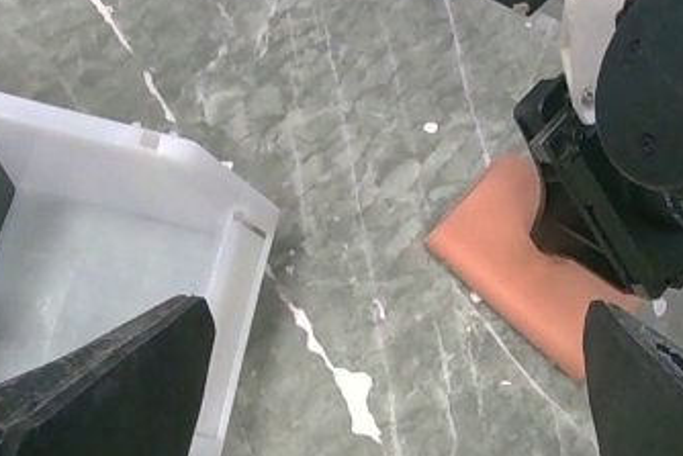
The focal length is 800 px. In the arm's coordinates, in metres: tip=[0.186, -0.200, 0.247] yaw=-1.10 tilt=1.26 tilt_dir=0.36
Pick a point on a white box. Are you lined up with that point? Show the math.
White box: at (127, 219)
Going straight down, the gripper lands at: (274, 444)
Offset right in the image ≈ -0.076 m
Offset up in the image ≈ 0.098 m
Image right, in the arm's axes = (cos(yaw), sin(yaw)) = (cos(-1.10), sin(-1.10)) = (0.454, -0.891)
Image up, in the arm's axes = (-sin(yaw), cos(yaw)) = (0.891, 0.454)
Move = offset right · image right + offset up · image up = -0.076 · (0.454, -0.891) + 0.098 · (0.891, 0.454) = (0.053, 0.112) m
Target = tip + move = (0.186, -0.200) + (0.053, 0.112) = (0.239, -0.088) m
Length of the move = √(0.053² + 0.112²) = 0.124 m
Lined up (within 0.02 m)? 0.124 ≥ 0.02, so no
